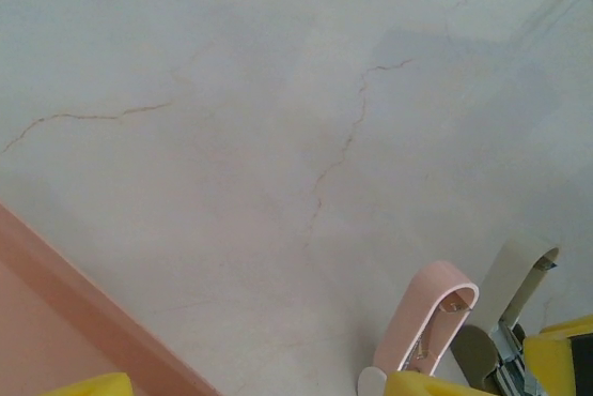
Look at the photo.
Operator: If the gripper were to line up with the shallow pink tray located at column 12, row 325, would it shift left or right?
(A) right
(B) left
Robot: B
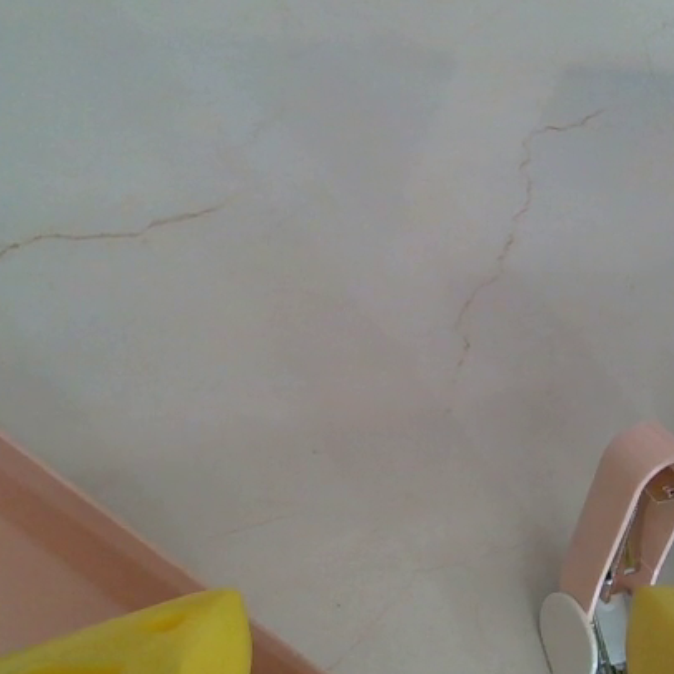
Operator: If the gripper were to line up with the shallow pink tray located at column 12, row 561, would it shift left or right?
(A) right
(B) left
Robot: B
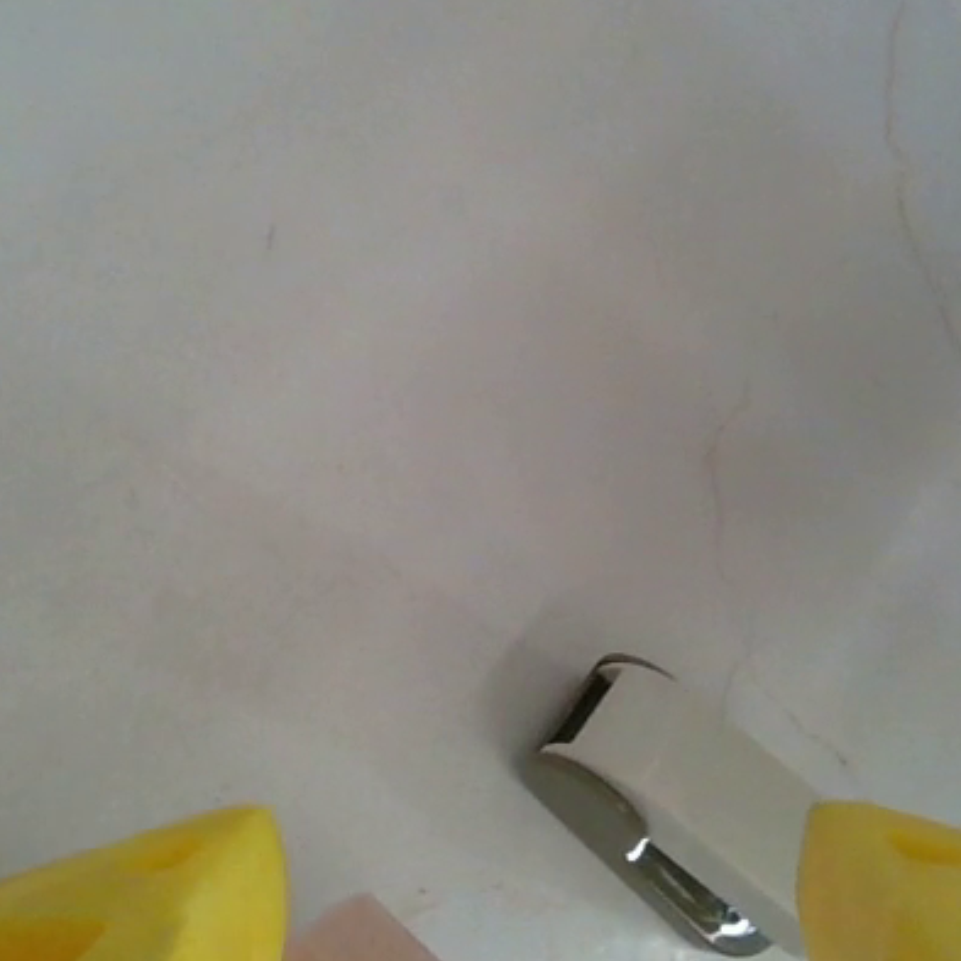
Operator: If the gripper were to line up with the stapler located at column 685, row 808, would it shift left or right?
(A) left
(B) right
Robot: B
